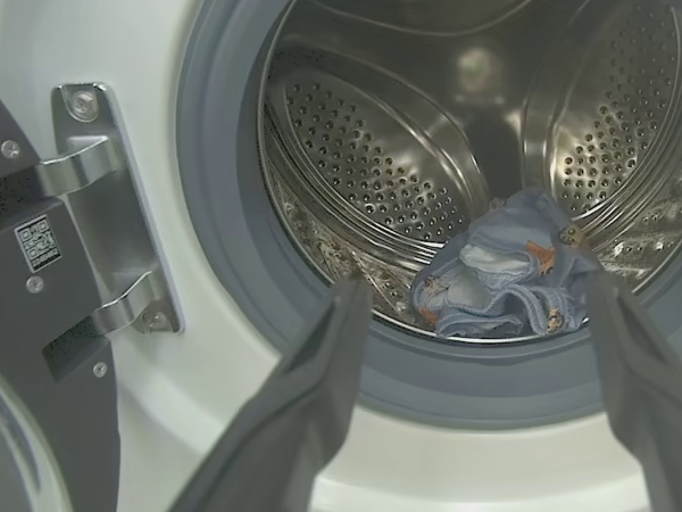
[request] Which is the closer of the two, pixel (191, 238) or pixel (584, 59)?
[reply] pixel (191, 238)
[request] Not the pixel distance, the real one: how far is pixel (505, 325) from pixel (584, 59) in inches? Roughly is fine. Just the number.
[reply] 12
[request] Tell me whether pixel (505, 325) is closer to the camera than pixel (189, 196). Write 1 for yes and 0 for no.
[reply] 0
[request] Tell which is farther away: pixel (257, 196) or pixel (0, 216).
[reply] pixel (257, 196)
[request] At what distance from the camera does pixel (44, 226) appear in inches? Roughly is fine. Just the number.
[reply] 11
